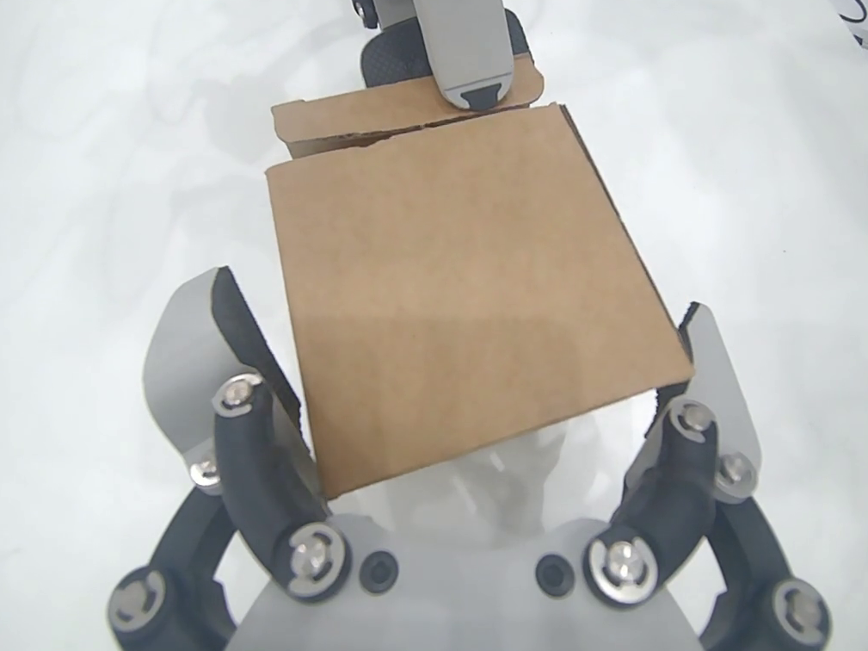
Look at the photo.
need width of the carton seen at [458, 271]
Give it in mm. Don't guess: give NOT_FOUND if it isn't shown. Around 84 mm
